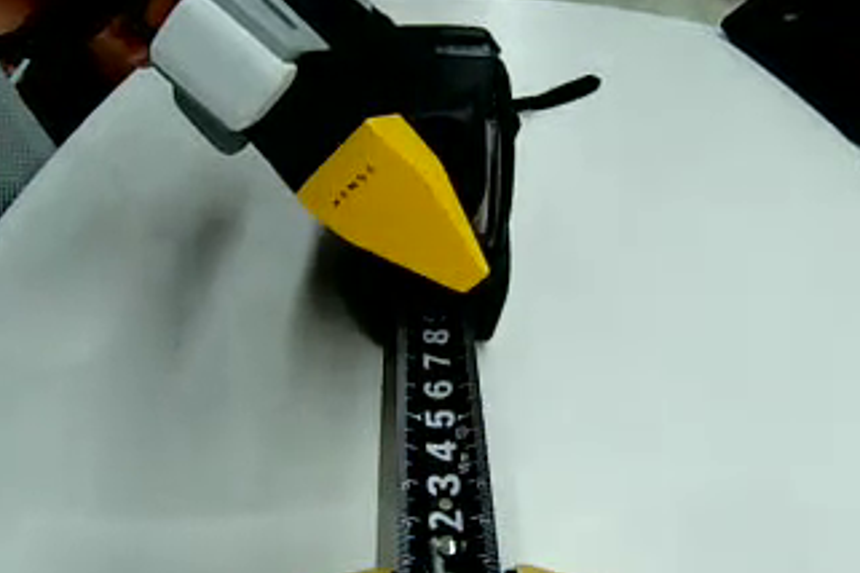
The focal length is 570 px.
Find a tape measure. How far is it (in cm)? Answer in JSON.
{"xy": [443, 552], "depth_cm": 11.3}
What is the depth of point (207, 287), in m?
0.199
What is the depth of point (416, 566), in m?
0.111
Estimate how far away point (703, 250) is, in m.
0.229
